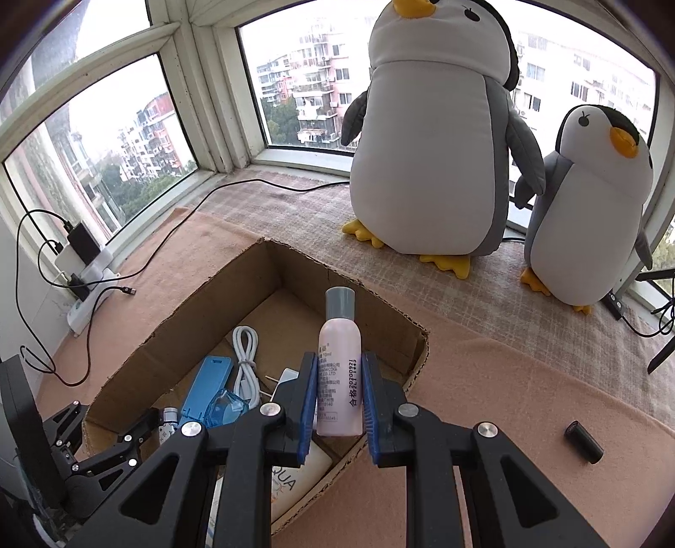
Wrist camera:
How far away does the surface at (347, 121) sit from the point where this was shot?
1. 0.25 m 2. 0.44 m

1

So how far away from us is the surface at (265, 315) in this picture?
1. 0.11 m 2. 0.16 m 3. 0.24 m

3

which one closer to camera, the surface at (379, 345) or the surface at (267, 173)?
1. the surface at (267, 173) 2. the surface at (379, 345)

2

